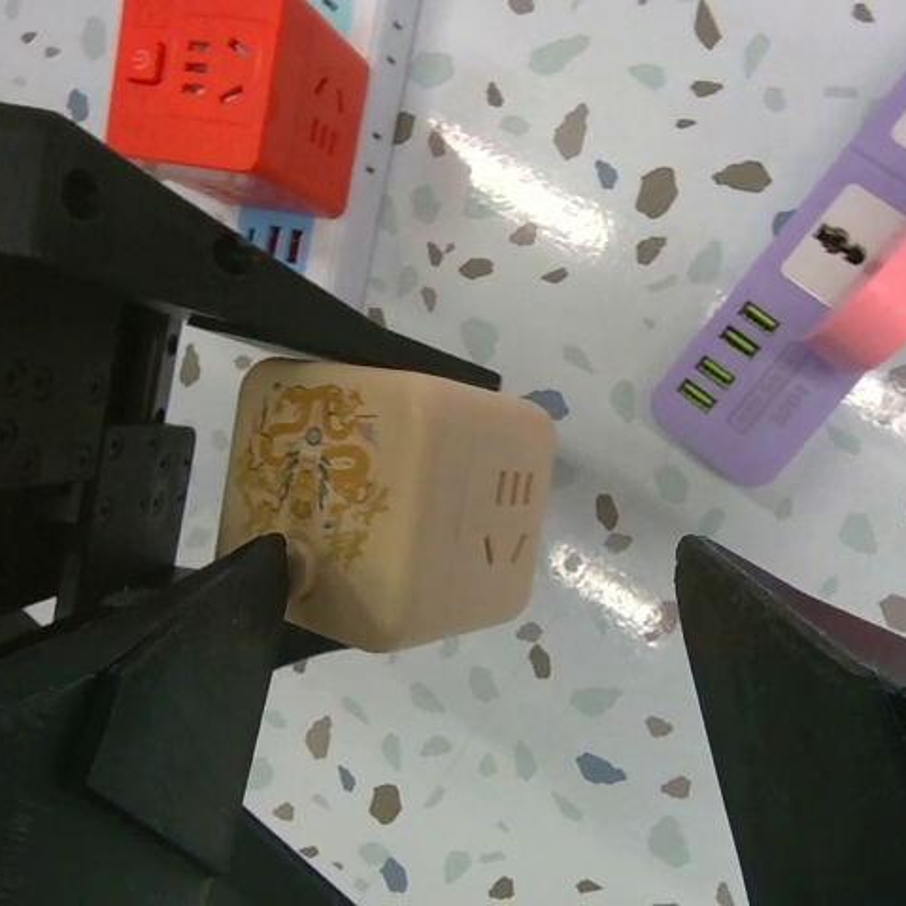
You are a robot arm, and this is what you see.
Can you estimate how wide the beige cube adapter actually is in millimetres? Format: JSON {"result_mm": 73}
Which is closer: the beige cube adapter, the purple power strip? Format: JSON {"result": "beige cube adapter"}
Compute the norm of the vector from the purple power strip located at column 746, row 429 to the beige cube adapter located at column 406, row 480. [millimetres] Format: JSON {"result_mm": 141}
